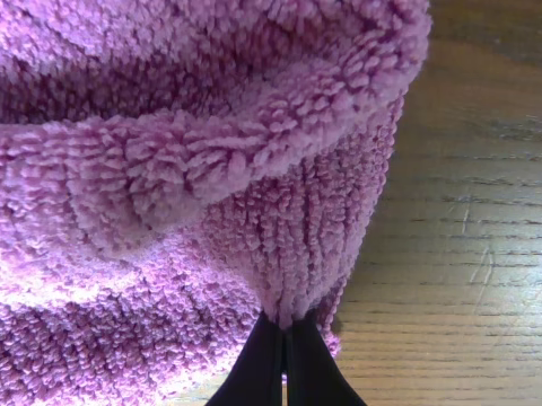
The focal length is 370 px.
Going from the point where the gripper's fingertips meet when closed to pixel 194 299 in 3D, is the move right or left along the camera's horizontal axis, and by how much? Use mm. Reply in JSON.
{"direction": "left", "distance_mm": 21}

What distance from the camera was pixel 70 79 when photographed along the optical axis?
6.4cm

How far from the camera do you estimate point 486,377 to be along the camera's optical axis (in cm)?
11.4

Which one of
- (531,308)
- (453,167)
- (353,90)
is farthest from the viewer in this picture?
(531,308)

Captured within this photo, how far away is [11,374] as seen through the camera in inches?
3.80

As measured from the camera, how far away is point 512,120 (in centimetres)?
7.3

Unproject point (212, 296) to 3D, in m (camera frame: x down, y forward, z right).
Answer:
(0.023, 0.089, -0.014)

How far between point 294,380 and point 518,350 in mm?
86

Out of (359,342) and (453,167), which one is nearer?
(453,167)

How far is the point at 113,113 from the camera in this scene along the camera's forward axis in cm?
6.7

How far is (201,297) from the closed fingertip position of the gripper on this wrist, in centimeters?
2.3

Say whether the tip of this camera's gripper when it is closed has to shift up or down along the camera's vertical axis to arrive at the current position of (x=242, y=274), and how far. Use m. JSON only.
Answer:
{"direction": "up", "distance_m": 0.019}

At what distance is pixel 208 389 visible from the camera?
0.113m

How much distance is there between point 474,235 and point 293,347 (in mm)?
51

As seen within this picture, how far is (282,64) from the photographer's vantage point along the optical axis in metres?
0.061

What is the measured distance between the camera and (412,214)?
0.083m

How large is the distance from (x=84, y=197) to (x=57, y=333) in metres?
0.053

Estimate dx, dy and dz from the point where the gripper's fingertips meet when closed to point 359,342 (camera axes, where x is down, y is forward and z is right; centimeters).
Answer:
(0.5, 0.8, 2.3)

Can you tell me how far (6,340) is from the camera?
0.092 meters

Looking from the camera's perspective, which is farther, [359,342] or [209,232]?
[359,342]

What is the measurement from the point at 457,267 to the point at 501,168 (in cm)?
2.8

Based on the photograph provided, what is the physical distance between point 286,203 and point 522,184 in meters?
0.054

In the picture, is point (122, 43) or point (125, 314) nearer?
point (122, 43)

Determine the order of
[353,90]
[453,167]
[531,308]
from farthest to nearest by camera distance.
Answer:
[531,308], [453,167], [353,90]

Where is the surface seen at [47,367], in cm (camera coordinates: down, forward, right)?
(4.3, 9.7, -5.8)

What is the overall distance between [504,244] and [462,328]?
30 millimetres

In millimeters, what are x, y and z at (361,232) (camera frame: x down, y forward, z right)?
(7, 81, 20)
